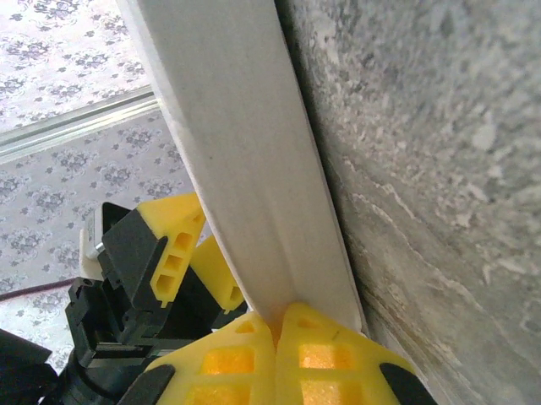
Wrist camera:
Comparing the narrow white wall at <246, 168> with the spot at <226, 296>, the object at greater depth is the spot at <226, 296>.
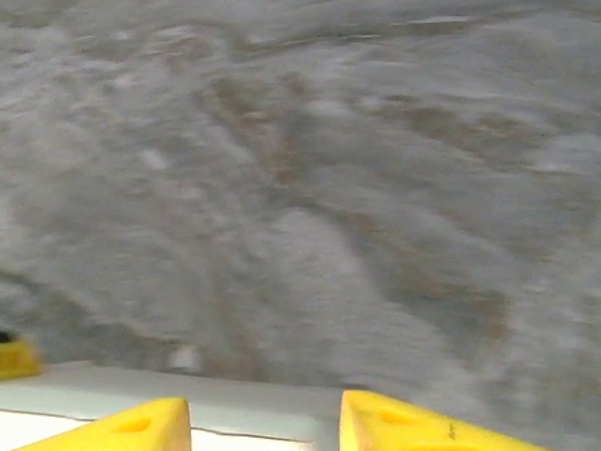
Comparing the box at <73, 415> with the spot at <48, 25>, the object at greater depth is the spot at <48, 25>.
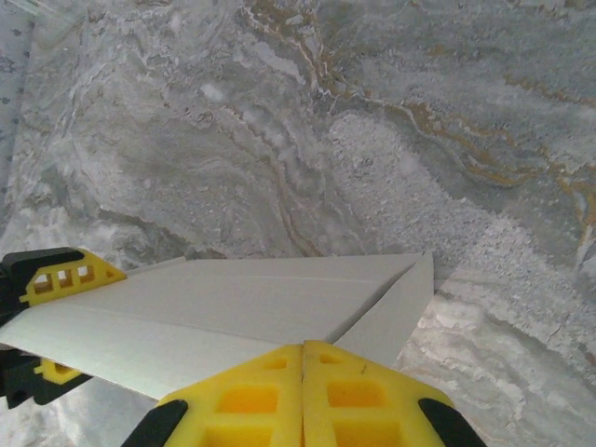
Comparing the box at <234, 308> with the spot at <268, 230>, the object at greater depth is the spot at <268, 230>.
